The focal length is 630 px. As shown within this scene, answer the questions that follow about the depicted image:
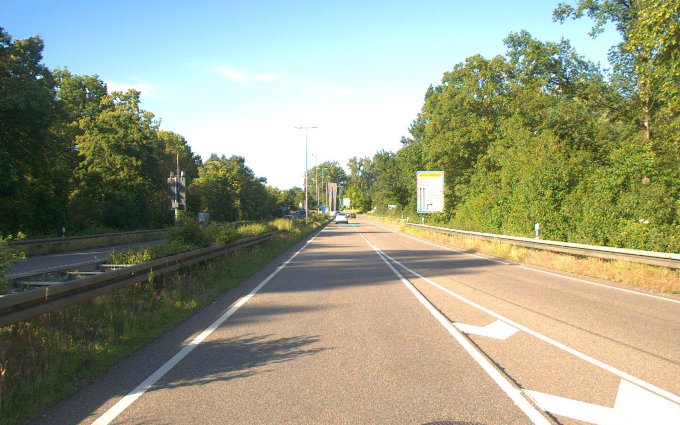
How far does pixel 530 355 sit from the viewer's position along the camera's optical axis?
23.6ft

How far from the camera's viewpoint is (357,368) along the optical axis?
6.63 m

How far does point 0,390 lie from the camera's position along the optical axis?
16.9 ft

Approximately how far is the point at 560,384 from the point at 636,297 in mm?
7809

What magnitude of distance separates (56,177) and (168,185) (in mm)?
18617

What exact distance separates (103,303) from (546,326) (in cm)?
646

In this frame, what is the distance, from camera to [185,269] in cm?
1333

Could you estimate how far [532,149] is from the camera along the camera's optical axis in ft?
101

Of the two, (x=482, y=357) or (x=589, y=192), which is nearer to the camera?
(x=482, y=357)

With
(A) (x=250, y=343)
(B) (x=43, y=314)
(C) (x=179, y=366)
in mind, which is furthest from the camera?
(A) (x=250, y=343)

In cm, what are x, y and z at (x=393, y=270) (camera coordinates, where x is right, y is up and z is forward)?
(157, -161, 1845)

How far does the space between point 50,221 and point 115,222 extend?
7270 mm

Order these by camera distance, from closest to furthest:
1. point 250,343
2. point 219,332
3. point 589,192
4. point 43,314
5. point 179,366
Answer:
point 179,366 → point 43,314 → point 250,343 → point 219,332 → point 589,192

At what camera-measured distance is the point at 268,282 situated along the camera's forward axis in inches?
581

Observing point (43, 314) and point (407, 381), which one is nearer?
point (407, 381)

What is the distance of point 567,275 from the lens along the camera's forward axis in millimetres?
17505

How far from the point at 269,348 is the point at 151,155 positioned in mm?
49719

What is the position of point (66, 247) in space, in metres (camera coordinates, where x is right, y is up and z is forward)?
(-14.78, -1.80, 34.45)

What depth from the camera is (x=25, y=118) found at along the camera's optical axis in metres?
37.2

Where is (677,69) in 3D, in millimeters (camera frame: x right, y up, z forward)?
(18782, 7607, 34823)

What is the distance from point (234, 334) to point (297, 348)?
4.11ft

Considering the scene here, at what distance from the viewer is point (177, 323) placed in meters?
9.27

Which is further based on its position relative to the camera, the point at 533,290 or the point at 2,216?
the point at 2,216
